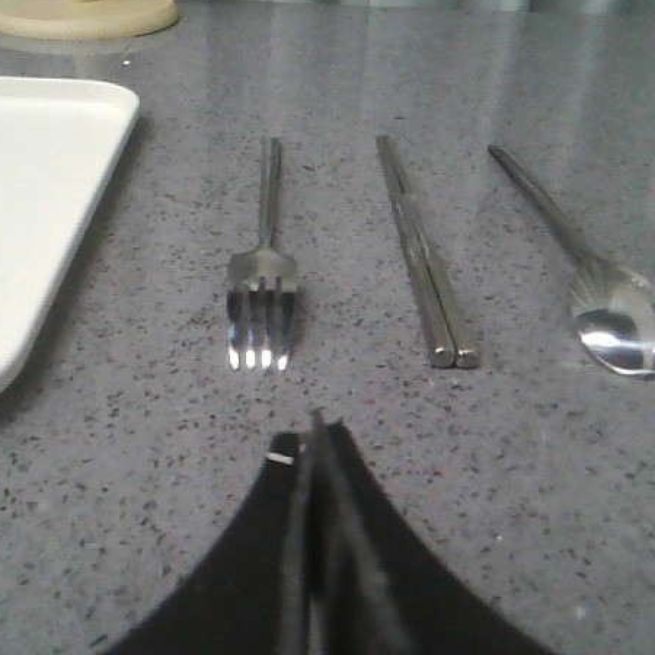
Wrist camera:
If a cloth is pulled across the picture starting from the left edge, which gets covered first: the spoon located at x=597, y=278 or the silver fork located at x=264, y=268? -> The silver fork.
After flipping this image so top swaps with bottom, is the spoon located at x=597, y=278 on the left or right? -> Right.
